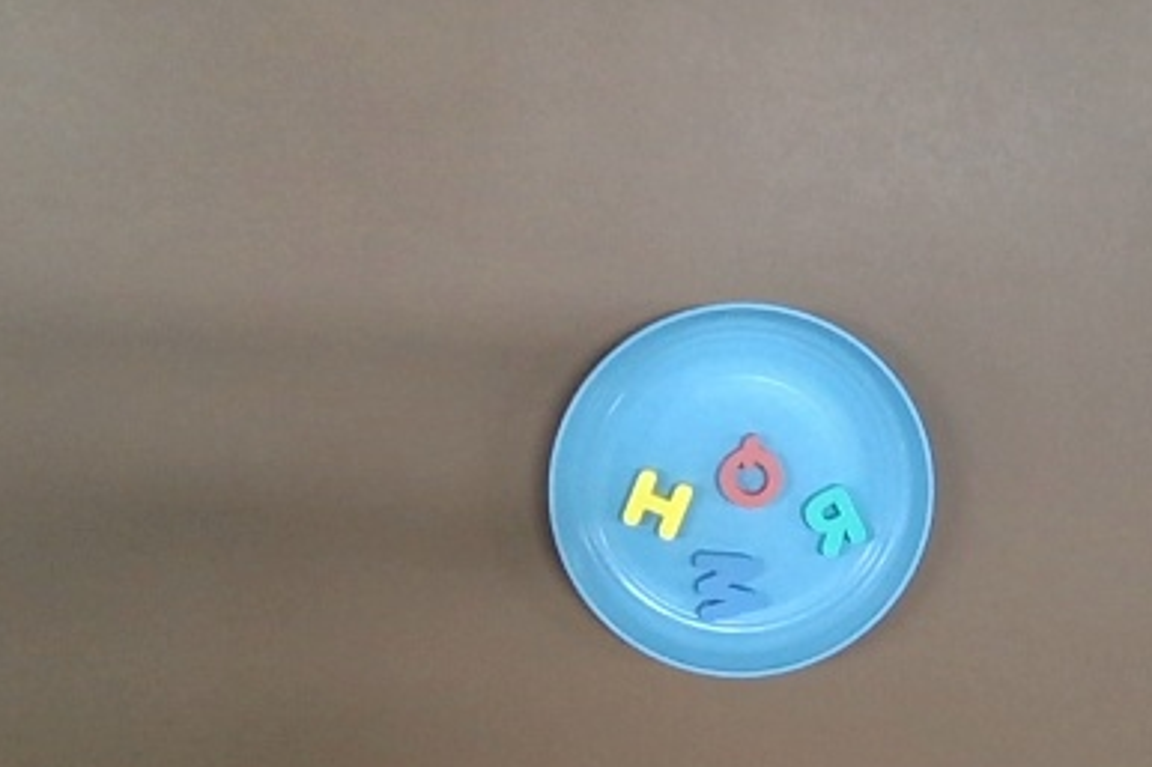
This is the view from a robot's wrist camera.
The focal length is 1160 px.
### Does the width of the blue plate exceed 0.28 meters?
No

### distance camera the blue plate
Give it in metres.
0.607 meters

